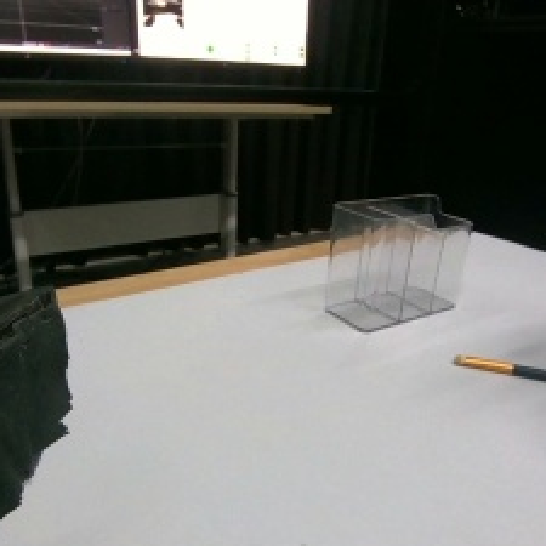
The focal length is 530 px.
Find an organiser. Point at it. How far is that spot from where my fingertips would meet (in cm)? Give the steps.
Where the fingertips would meet: at (316, 326), depth ≈ 11.4 cm
Organiser: at (396, 260), depth ≈ 45.0 cm
Forward = object depth − fingertip depth = 45.0 − 11.4 = 33.6 cm
Right of the fingertips ≈ 9.7 cm
Down from the fingertips ≈ -3.4 cm
Total distance = √(forward² + right² + down²) = √(33.6² + 9.7² + (-3.4)²) = 35.1 cm
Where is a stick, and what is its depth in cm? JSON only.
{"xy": [510, 370], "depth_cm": 40.6}
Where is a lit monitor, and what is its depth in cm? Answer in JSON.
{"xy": [98, 25], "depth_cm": 164.9}
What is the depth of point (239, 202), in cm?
250.4
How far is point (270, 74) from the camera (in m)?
2.076
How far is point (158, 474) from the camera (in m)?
0.287
